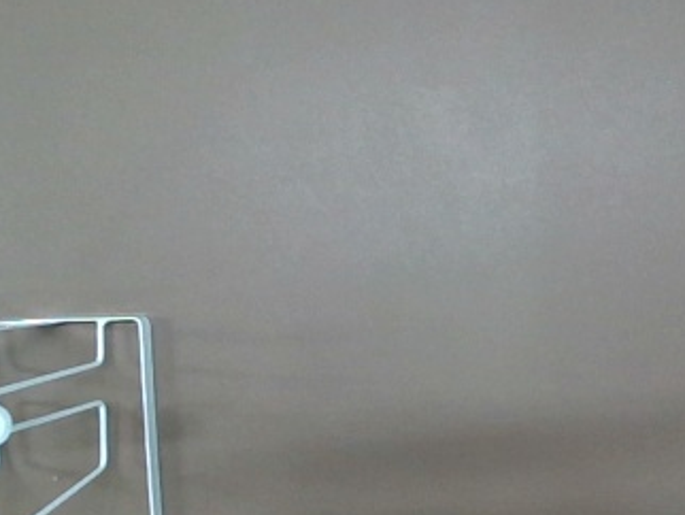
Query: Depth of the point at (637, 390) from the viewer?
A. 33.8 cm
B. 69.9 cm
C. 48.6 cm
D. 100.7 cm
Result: C.
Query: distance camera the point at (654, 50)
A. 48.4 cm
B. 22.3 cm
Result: A.
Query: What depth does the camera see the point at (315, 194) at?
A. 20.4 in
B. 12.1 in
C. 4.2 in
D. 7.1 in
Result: A.
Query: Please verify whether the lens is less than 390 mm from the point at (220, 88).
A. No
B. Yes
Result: A.
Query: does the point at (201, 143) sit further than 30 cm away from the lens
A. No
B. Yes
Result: B.
